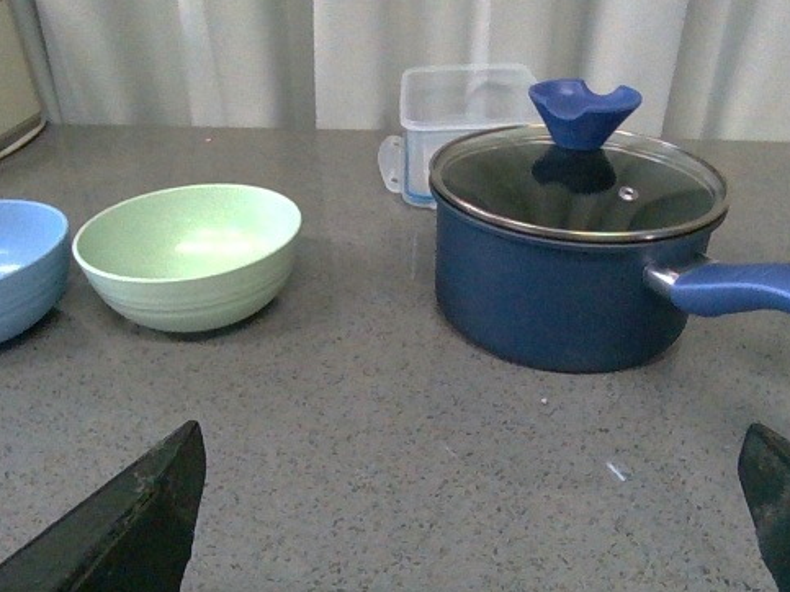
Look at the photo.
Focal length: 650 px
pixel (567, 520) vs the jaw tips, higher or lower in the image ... lower
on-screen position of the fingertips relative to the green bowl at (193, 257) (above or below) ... below
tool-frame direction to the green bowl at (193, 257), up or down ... down
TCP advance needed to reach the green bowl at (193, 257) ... 13 inches
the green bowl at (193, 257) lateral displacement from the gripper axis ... left 6 inches
